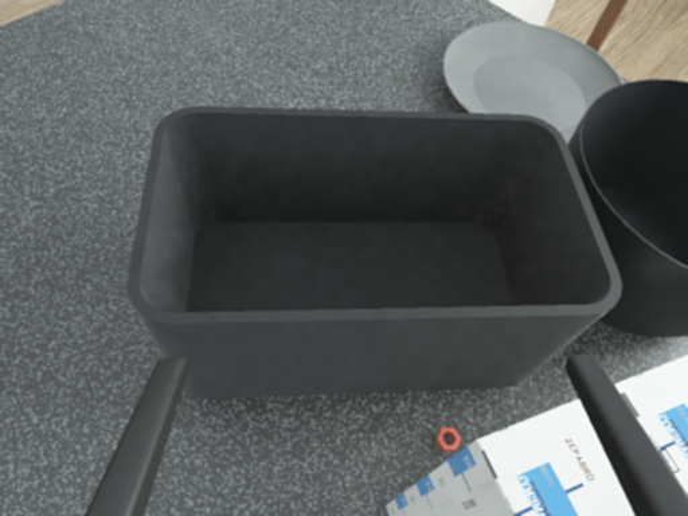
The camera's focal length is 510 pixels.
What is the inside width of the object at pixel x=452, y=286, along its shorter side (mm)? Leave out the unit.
162
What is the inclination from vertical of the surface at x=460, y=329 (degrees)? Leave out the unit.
0
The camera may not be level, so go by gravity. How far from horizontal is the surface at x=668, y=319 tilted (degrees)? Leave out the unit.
80
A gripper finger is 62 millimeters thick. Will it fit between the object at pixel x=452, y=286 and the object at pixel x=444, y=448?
no
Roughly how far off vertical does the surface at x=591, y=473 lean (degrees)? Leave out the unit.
90
